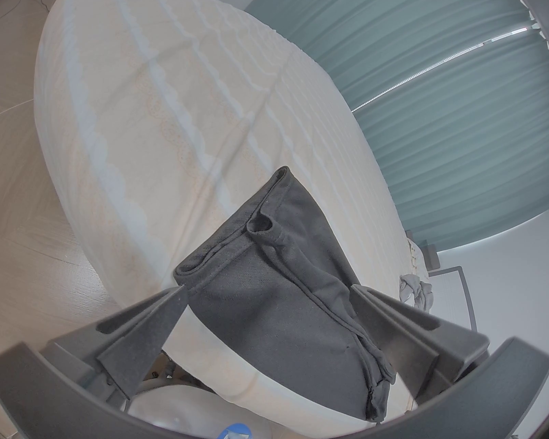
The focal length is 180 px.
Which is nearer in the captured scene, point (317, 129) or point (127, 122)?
point (127, 122)

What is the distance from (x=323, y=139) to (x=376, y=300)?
0.37 meters

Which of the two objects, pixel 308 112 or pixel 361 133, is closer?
pixel 308 112

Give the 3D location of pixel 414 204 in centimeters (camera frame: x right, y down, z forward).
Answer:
(133.1, -11.8, 142.5)

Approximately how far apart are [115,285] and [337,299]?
22.3 centimetres

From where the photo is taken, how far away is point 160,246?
0.340 ft

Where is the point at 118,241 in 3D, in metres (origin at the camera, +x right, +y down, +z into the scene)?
(-0.094, 0.015, 0.085)

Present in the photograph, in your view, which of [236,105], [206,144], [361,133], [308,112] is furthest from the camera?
[361,133]

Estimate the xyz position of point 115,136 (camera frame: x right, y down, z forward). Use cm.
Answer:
(-11.2, -5.6, 8.8)

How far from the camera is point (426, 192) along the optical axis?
51.79 inches

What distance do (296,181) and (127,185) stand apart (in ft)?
0.54

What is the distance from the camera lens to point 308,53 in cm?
117.3

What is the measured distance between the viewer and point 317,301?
18.7cm

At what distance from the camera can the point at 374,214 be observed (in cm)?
53.6

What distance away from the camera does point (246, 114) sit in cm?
19.1

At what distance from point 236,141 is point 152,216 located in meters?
0.11

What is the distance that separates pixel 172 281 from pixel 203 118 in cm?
14.4

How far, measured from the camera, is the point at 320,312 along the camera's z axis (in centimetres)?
19.0

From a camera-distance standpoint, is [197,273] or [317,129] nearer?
[197,273]

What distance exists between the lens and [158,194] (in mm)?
108

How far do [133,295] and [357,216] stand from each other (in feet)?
1.36

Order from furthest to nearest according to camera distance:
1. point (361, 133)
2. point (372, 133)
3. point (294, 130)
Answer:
point (372, 133), point (361, 133), point (294, 130)

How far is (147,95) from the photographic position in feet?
0.35
